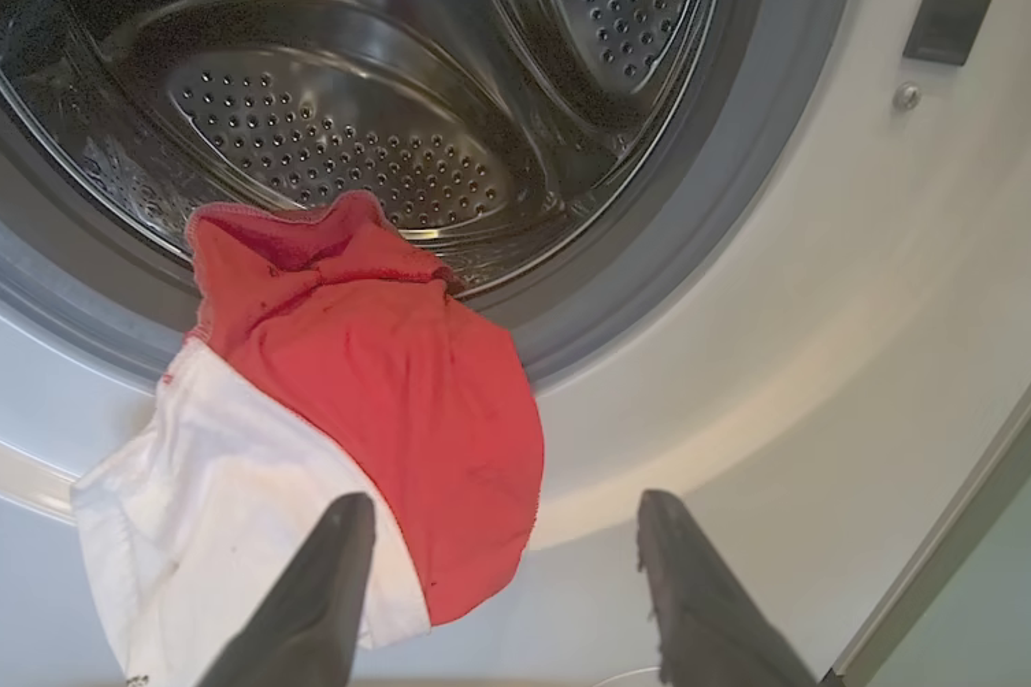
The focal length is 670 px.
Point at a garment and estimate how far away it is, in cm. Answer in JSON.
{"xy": [344, 385], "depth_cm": 25.1}
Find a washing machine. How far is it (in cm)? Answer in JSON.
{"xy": [787, 179], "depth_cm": 23.9}
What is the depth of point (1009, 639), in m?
0.43
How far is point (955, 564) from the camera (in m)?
0.37
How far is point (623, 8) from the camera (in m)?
0.50
